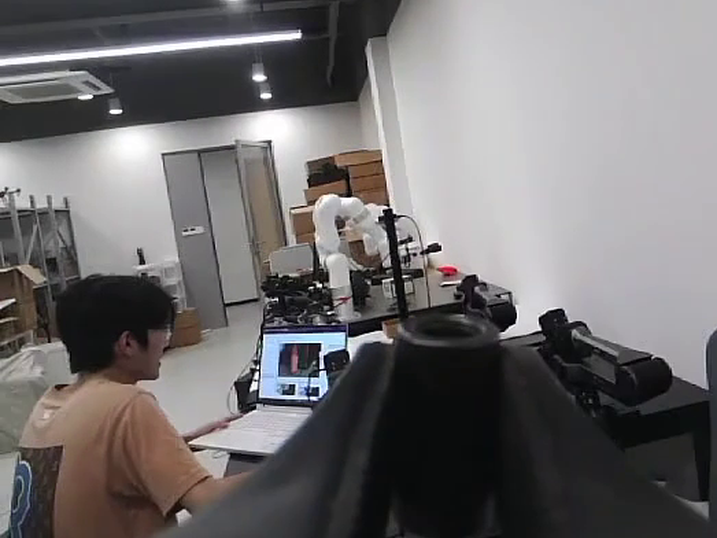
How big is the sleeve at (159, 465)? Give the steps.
Physical size ≈ 21.9 cm
Edges: (122, 414), (181, 496)
Size in the image = √((181 - 122)² + (496 - 414)²) = 101 px
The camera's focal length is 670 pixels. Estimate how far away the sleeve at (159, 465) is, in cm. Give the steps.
Depth = focal length × physical size / size in the image = 670 × 21.9 / 101 = 145.3 cm
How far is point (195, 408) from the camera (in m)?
4.577
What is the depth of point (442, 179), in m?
4.048
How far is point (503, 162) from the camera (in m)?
2.896
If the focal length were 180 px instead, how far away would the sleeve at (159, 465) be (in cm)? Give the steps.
Depth = focal length × physical size / size in the image = 180 × 21.9 / 101 = 39.0 cm
